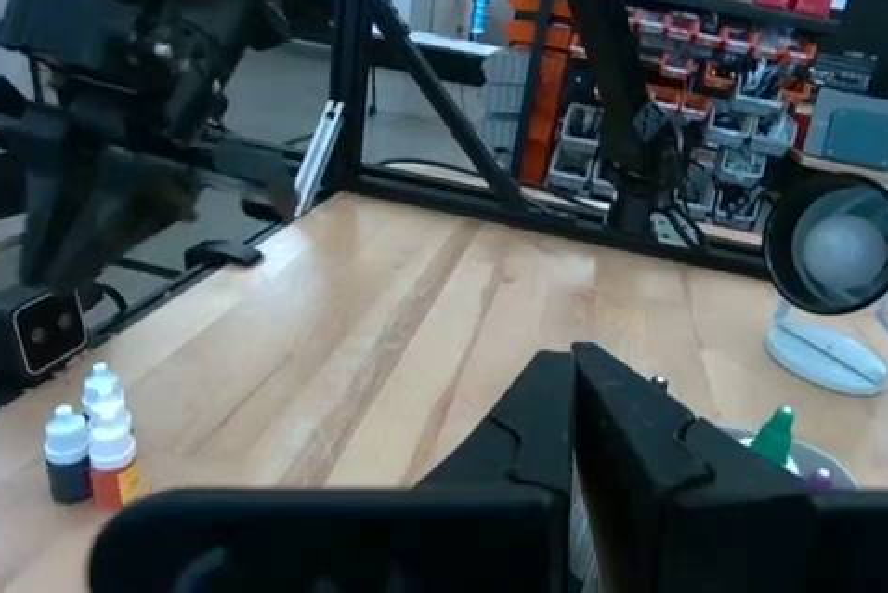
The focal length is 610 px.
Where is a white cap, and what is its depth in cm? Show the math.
Position in the image: (65, 447)
Opposite edges: (66, 406), (66, 463)
Size in pixels = 463 - 406 = 57 px
True size ~ 2.6 cm
Depth = focal length * true size / size in pixels = 610 * 2.6 / 57 = 27.8 cm
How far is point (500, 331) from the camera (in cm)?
49.5
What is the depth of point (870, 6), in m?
3.578
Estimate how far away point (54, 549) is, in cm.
25.9
